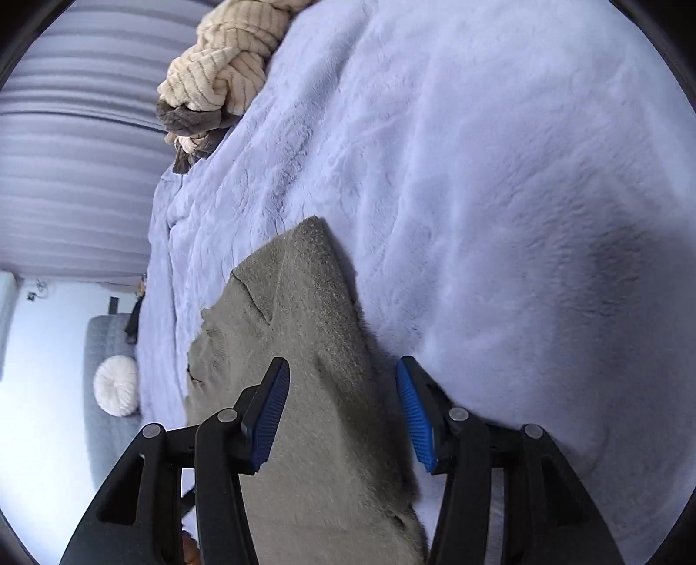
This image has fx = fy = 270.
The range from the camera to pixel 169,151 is 115.7cm.
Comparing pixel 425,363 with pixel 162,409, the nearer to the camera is pixel 425,363.
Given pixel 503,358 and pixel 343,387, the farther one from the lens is pixel 343,387.
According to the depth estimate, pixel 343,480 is 10.5cm from the camera.
